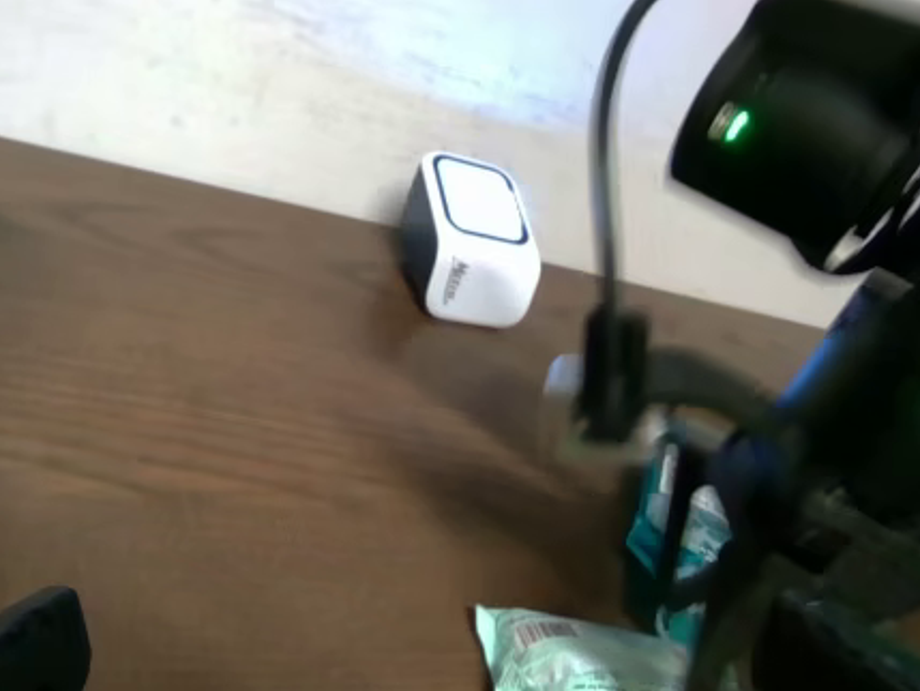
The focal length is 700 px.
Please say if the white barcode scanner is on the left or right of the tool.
Right
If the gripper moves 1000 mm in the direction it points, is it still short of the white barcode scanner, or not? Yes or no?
No
